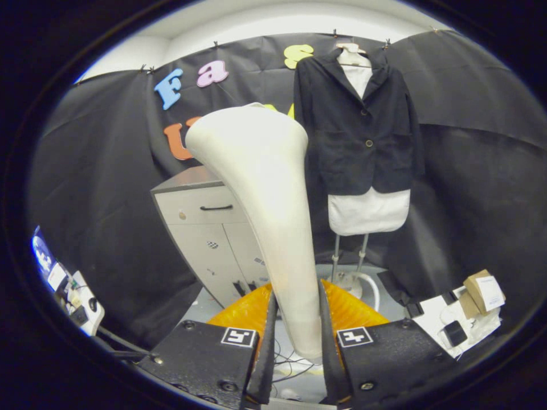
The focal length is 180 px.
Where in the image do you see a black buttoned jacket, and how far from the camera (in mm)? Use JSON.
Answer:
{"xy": [359, 131], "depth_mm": 503}

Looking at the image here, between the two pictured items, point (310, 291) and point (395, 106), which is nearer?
point (310, 291)

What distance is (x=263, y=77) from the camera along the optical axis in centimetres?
81.5

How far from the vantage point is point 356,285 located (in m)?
0.957

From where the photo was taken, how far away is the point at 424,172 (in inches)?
21.35

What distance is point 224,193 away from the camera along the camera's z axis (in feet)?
1.775

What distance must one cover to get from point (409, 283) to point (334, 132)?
1.212 meters

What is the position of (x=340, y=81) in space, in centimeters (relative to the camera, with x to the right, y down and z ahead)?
(19.2, -46.3, 42.7)

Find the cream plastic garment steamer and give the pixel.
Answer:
[262,188]

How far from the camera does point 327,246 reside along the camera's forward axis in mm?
1207

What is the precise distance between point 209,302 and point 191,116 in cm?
139.6

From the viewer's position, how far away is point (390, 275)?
1.048 metres

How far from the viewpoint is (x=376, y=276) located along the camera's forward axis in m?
1.093

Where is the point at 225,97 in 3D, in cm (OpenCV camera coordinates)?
(-31.4, -72.7, 87.9)

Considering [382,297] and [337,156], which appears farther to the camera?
[382,297]

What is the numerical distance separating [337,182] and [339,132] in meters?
0.187

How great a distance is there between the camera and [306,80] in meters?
0.479

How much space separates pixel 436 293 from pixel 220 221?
4.200ft

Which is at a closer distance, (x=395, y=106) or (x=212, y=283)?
(x=395, y=106)
